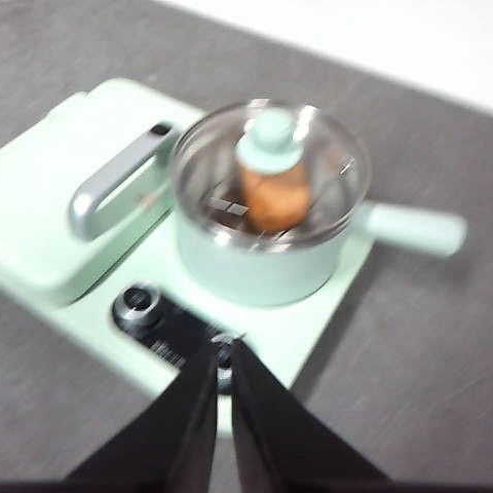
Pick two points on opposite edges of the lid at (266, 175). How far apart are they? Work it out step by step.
Actual size: about 15.3 cm
Edges: (173, 162), (367, 189)
Apparent size = sqrt((367 - 173)^2 + (189 - 162)^2) = 196 px
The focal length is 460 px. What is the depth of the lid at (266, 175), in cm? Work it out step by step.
Distance = focal length * actual size / apparent size = 460 * 15.3 / 196 = 35.9 cm
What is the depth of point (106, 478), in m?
0.067
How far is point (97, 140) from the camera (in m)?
0.472
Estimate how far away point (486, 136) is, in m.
0.621
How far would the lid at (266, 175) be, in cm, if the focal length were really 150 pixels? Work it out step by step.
Distance = focal length * actual size / apparent size = 150 * 15.3 / 196 = 11.7 cm
